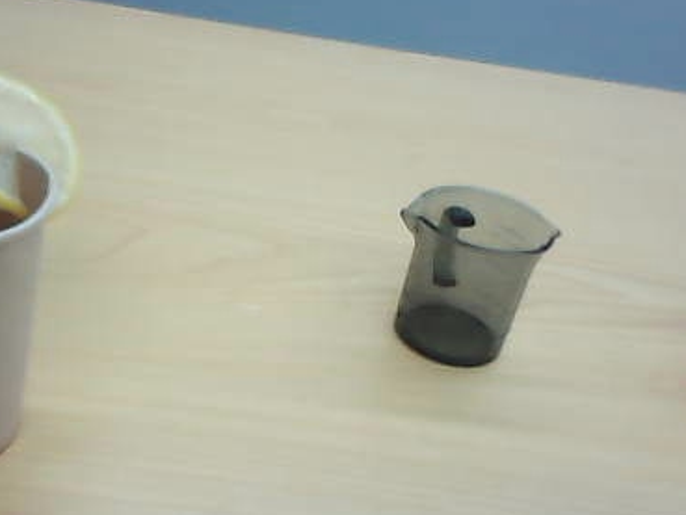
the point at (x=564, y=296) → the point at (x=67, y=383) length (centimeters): 25.3
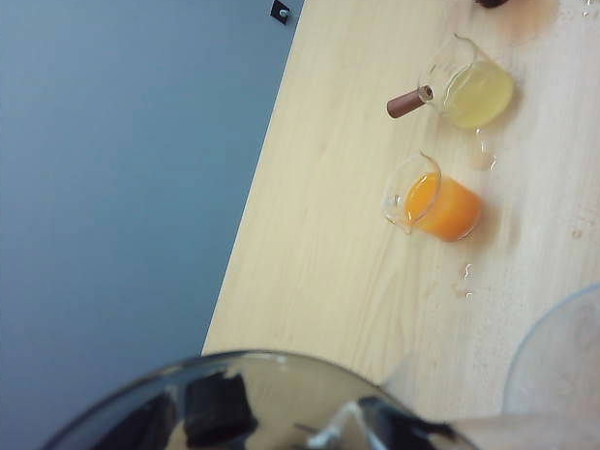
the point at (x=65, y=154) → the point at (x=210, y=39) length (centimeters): 67.4
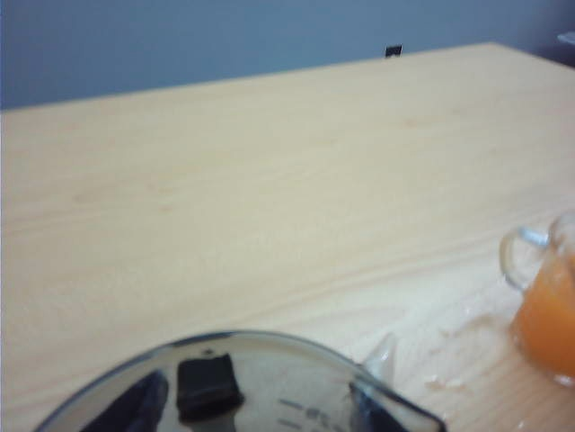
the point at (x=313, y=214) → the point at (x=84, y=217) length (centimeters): 15.1
